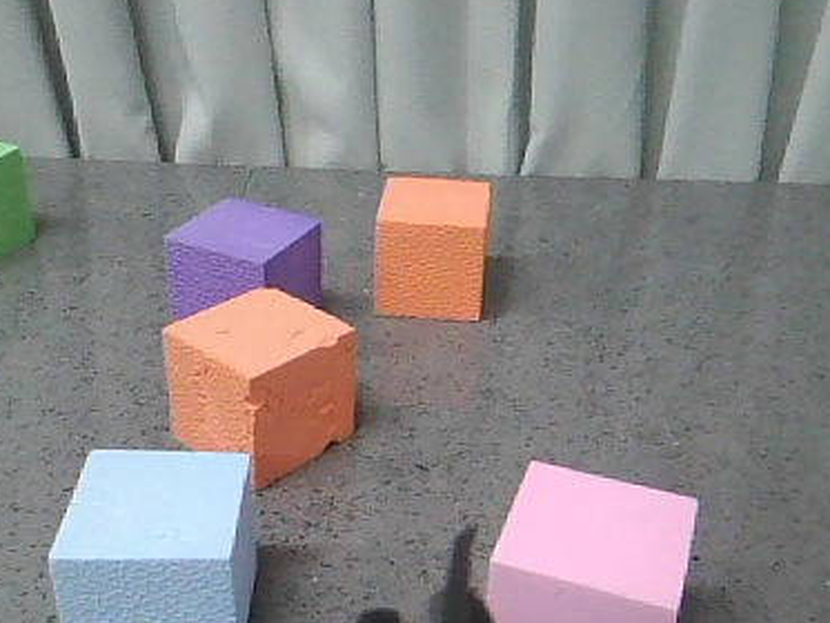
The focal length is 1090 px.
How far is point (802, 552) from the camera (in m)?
0.460
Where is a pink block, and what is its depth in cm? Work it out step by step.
Position in the image: (593, 550)
Opposite edges: (490, 572), (674, 615)
Size in pixels = √((674 - 490)² + (615 - 572)²) = 189 px
Real size ≈ 6.0 cm
Distance = focal length · real size / size in pixels = 1090 · 6.0 / 189 = 34.6 cm
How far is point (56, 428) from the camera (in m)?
0.518
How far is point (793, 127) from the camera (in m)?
0.786
